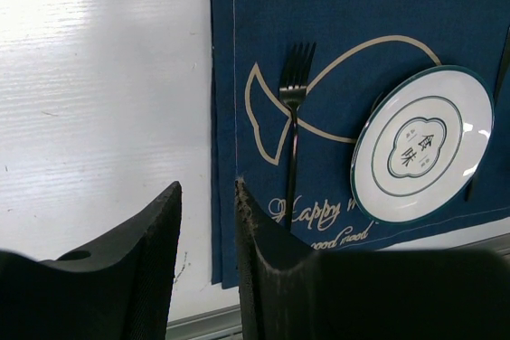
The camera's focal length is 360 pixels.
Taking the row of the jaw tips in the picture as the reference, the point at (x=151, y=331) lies below it.
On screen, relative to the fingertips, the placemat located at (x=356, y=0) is higher.
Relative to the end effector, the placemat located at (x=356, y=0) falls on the right.
